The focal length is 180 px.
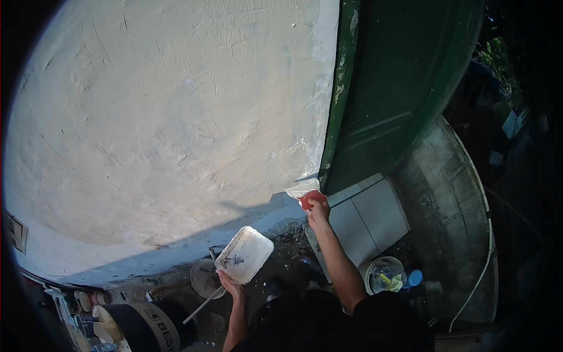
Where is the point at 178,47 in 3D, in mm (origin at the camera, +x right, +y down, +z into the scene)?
(-135, -172, 165)

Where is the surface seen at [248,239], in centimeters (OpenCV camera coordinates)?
(-10.0, 20.3, 54.7)

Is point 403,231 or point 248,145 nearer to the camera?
point 248,145

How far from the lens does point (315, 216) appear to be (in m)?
0.519

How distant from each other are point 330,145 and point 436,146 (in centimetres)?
97.3

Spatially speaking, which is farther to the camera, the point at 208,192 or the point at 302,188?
the point at 302,188

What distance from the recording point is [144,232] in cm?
51.7

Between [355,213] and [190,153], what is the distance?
4.929 ft

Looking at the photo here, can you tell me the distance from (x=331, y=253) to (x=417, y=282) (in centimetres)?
133.4

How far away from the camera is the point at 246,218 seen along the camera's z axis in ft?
2.628

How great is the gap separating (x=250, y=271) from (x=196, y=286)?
945 mm

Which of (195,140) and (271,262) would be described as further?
(271,262)

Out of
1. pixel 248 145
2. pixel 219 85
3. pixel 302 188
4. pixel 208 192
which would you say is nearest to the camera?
pixel 219 85

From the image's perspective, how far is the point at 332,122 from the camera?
0.487 m

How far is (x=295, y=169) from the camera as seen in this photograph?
0.600 metres

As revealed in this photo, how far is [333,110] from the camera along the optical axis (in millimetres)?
444

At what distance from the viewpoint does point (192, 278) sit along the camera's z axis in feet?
3.550

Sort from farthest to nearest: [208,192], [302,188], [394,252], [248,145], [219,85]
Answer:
[394,252] > [302,188] > [208,192] > [248,145] > [219,85]

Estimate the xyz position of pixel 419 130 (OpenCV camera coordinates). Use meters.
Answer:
(1.028, -0.336, 0.992)

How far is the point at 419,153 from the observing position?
1099mm

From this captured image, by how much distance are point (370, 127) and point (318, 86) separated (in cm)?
62.4

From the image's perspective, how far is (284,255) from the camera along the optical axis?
143.3 cm

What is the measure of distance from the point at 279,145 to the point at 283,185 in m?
0.240
